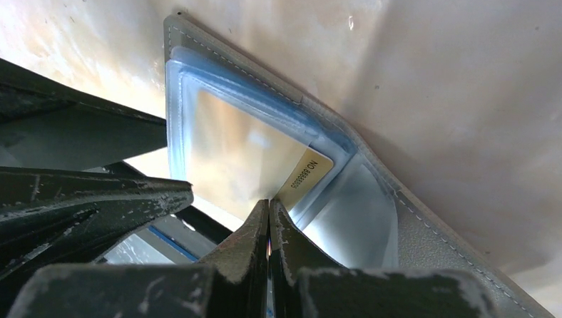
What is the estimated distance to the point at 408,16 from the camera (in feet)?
0.242

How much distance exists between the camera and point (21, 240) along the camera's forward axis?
8.8 centimetres

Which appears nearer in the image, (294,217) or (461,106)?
(461,106)

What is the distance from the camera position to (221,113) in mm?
120

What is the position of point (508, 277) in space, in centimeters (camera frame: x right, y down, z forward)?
(7.8, 4.1, 10.5)

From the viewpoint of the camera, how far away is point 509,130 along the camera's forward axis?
77 millimetres

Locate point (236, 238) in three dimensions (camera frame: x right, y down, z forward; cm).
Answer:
(-1.4, 2.5, 9.5)

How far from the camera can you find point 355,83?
92 mm

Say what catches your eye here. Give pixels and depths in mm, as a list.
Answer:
- card holder (431, 239): 98 mm

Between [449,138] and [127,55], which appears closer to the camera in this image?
[449,138]

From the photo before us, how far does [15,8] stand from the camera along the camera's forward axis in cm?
18.2

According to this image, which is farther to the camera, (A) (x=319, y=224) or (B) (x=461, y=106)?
(A) (x=319, y=224)

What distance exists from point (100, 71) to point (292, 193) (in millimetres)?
132

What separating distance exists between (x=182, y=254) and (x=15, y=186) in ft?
0.824

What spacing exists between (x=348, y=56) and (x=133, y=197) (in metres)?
0.081

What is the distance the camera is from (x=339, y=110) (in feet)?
0.333

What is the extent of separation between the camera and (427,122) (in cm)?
8.8

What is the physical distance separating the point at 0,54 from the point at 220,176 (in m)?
0.243
